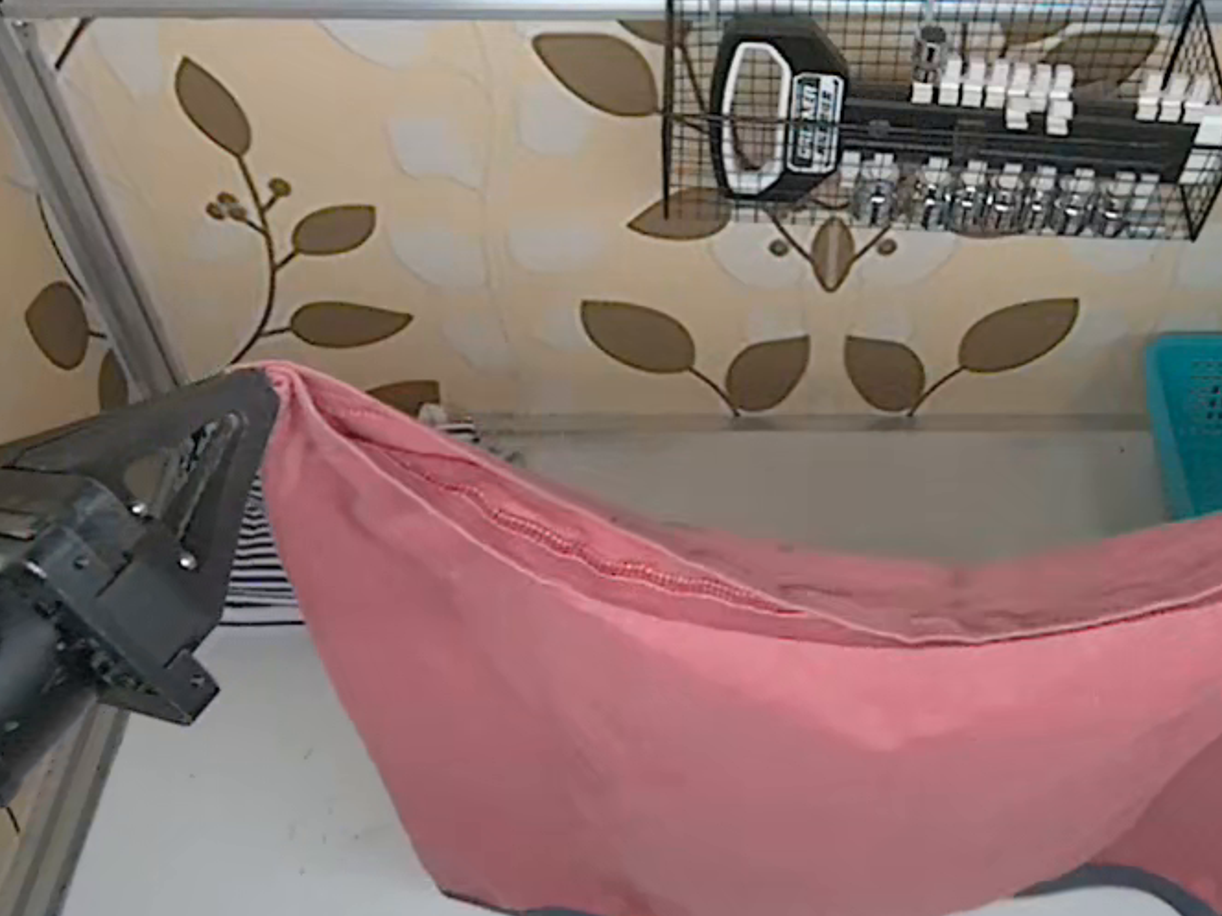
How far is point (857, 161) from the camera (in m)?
0.87
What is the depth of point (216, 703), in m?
0.37
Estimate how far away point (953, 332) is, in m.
1.20
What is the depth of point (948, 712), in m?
0.53
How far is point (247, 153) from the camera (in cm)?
105.6
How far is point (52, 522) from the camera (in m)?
0.33
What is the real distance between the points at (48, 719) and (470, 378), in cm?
91.9
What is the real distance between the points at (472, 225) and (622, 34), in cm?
20.8
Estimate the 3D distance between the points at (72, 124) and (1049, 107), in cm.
72.9
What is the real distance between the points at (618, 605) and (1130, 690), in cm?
20.9
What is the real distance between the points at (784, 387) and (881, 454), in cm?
11.0
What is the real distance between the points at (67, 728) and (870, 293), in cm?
89.1
